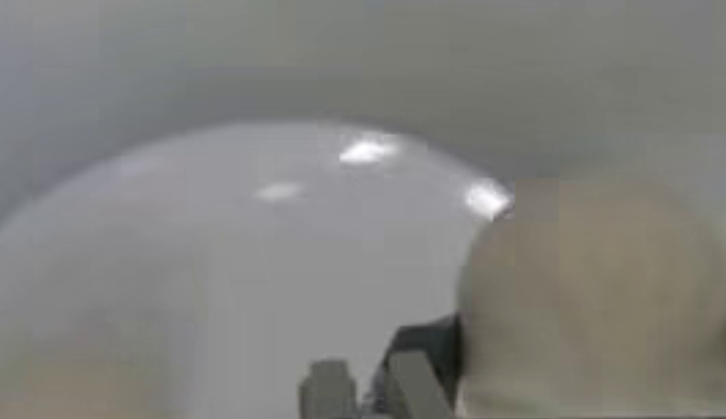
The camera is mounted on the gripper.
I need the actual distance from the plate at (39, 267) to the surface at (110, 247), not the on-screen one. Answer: Around 26 mm.
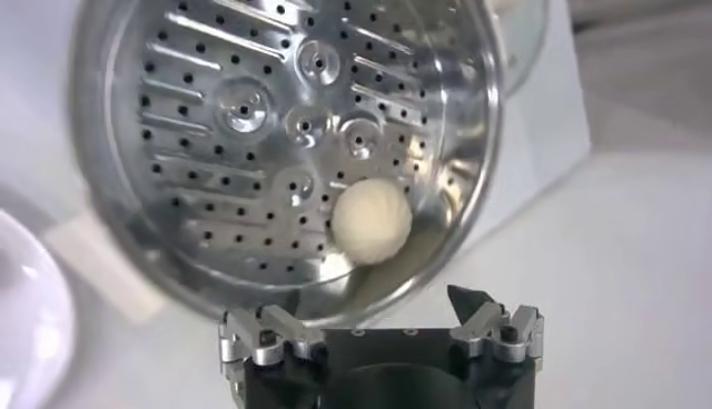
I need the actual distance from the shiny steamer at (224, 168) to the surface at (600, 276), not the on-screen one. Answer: Around 466 mm.
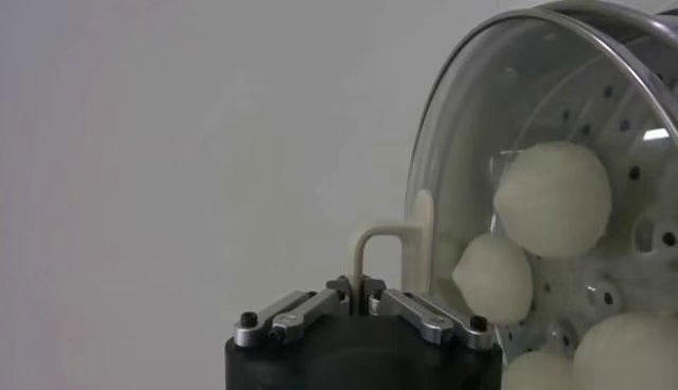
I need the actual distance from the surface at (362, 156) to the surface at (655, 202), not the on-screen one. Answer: Around 353 mm.
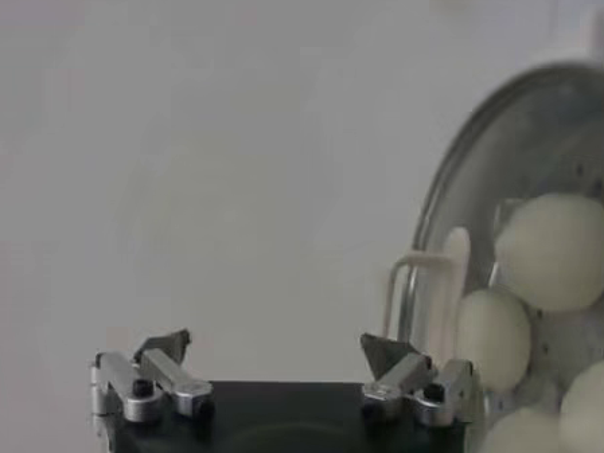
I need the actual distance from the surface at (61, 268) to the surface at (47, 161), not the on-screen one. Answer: Around 139 mm.
